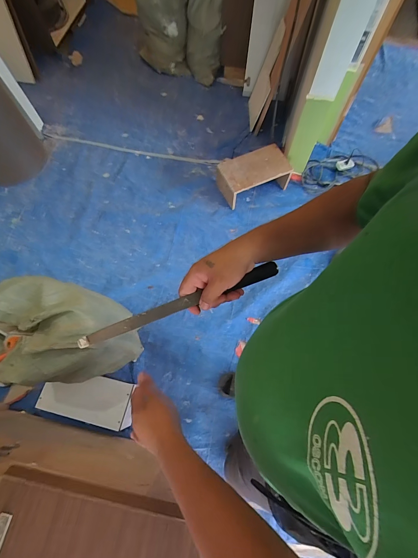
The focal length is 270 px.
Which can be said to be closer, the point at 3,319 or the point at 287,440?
the point at 287,440

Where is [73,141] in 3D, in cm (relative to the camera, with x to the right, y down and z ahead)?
(-91.4, -92.7, 182.4)

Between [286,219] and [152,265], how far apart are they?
1.143m

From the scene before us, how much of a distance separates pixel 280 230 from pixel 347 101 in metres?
1.479

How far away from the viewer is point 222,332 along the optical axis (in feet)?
4.458

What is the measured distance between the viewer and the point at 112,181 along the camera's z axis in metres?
1.702

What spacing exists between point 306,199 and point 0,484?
5.590 feet

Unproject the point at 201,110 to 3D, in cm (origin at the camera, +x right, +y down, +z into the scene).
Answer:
(-5.3, -116.3, 186.8)

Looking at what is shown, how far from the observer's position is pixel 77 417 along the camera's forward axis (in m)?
1.090

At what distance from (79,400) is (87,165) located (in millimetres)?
1432

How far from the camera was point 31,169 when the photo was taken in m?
1.773

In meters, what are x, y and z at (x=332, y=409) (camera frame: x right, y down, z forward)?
(0.100, 0.106, 0.218)

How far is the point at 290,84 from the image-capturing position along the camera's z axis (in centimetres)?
156.8

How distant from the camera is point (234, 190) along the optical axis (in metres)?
1.461

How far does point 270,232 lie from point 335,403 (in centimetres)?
26.7

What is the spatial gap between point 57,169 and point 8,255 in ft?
2.147

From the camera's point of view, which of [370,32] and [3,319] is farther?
[370,32]

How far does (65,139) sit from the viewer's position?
1.844 metres

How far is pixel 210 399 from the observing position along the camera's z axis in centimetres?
125.5

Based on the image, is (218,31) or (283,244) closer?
(283,244)

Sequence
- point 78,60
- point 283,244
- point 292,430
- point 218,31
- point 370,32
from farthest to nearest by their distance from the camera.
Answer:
point 78,60 > point 218,31 > point 370,32 > point 283,244 > point 292,430

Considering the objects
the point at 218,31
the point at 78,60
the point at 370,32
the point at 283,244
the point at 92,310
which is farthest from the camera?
the point at 78,60

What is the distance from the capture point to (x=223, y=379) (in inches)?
48.26
